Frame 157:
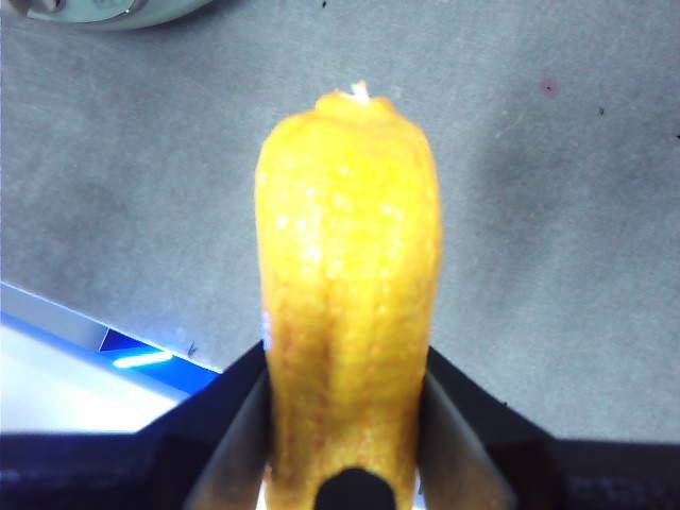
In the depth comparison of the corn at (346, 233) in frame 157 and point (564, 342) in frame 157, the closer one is the corn at (346, 233) in frame 157.
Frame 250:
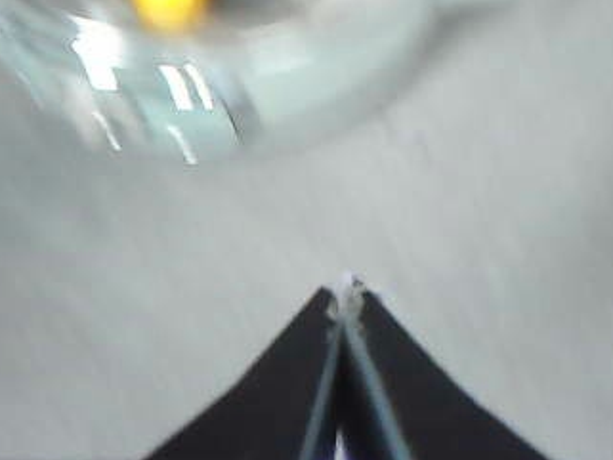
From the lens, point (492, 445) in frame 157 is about 7.7 centimeters away.
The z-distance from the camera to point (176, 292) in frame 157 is 32.5 centimeters.
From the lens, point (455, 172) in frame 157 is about 31.9 centimeters away.
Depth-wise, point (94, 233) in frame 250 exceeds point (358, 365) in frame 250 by 33.7 centimeters.
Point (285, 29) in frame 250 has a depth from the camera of 32.1 centimeters.
